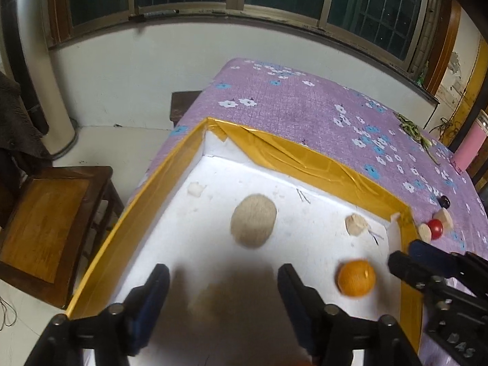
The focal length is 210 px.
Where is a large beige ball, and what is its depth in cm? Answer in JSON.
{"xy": [253, 222], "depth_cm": 13.5}
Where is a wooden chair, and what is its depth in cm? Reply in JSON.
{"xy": [44, 230], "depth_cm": 43.2}
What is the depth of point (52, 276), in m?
0.369
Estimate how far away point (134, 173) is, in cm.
120.2
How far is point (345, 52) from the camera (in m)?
0.726
